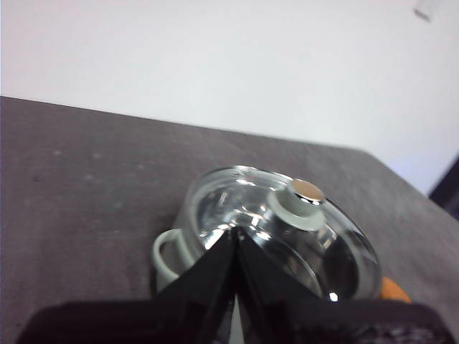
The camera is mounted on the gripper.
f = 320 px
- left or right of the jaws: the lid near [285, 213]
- Right.
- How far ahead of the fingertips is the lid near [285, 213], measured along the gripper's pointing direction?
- ~195 mm.
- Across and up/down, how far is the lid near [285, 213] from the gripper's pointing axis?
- Right: 54 mm, then down: 91 mm.
